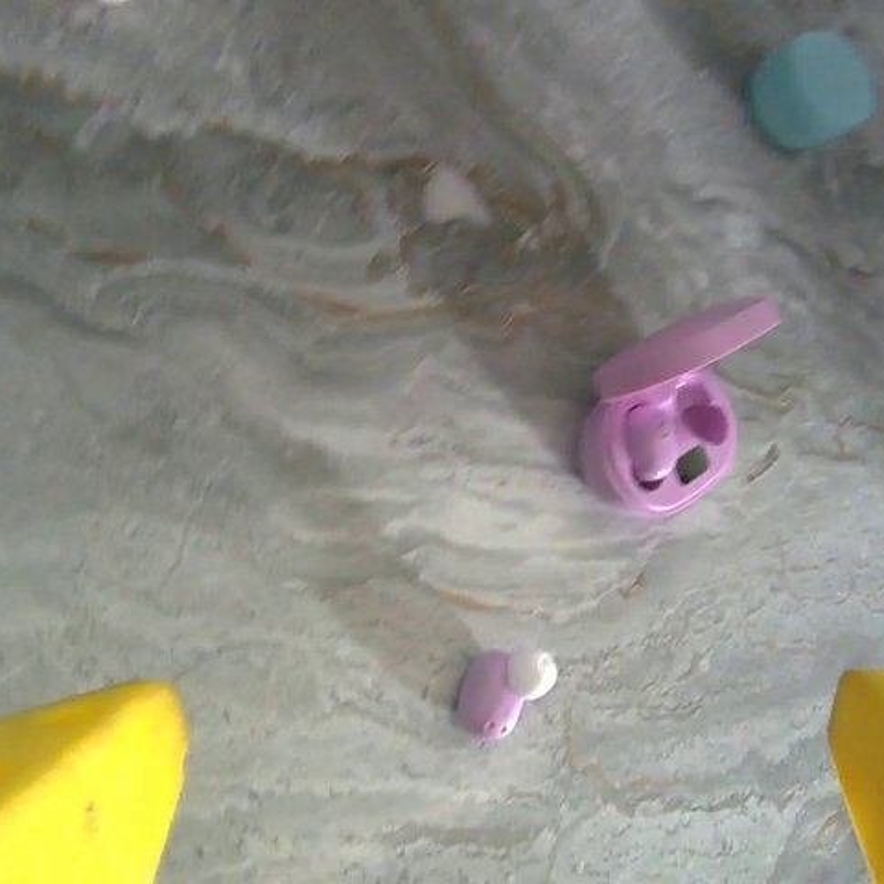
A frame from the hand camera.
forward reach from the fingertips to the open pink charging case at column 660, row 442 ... 11.8 centimetres
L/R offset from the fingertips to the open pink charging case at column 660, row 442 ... right: 4.5 centimetres
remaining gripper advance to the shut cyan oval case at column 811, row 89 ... 24.7 centimetres
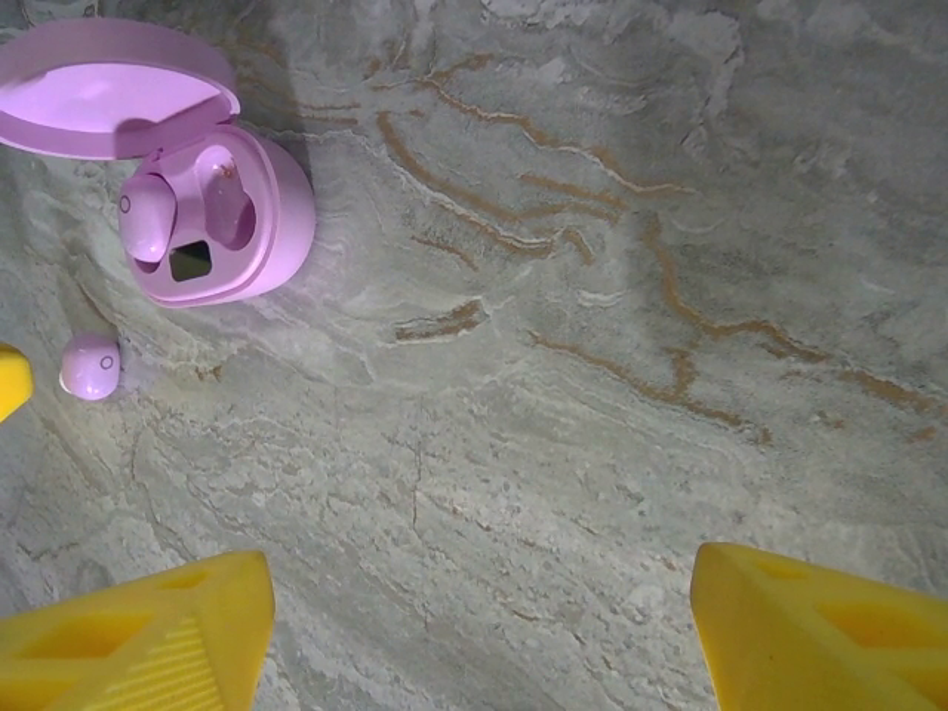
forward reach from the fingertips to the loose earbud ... 9.3 centimetres
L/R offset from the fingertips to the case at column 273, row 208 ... left: 4.6 centimetres
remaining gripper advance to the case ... 6.1 centimetres
